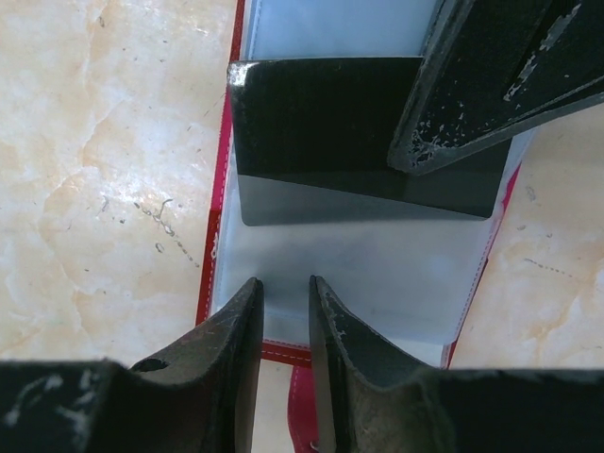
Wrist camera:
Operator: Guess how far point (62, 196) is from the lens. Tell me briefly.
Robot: About 14.3 cm.
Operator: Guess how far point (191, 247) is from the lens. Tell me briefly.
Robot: About 15.1 cm.
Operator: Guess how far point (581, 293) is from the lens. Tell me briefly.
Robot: About 16.3 cm.
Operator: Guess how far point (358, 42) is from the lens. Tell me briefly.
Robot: About 12.5 cm.
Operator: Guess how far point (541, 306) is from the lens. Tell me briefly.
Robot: About 16.4 cm.
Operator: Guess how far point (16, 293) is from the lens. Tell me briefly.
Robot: About 15.4 cm.
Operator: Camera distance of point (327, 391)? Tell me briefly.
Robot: Its depth is about 9.4 cm.
